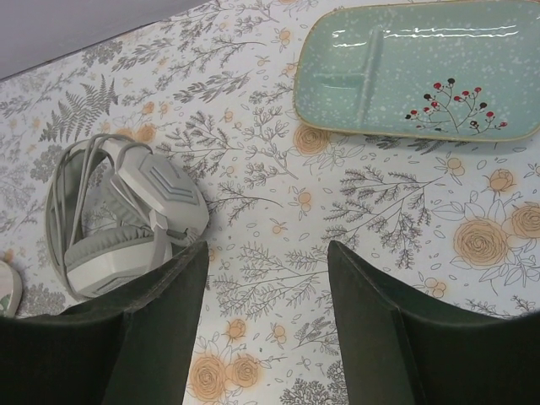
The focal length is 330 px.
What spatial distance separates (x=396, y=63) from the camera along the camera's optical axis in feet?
1.054

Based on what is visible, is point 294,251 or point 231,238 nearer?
point 294,251

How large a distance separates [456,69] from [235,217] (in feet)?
0.839

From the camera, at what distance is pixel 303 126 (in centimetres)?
35.5

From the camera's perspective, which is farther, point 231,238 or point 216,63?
point 216,63

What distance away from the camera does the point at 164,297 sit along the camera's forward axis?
88 millimetres

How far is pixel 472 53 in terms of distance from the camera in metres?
0.298

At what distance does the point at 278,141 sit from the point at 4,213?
443 millimetres

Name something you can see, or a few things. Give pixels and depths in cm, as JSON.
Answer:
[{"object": "dish", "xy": [405, 76], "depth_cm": 31.6}]

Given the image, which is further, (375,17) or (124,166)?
(375,17)

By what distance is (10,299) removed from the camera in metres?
0.431

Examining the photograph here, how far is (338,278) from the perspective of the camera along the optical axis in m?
0.125

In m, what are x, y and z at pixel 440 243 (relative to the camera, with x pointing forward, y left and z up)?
(0.283, -0.146, -0.032)

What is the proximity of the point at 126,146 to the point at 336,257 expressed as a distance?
0.273m

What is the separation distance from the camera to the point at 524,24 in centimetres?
28.0

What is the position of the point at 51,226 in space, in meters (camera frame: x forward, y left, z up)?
(0.390, 0.260, -0.024)

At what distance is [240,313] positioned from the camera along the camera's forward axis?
0.331 m

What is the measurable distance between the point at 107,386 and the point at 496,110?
334 mm
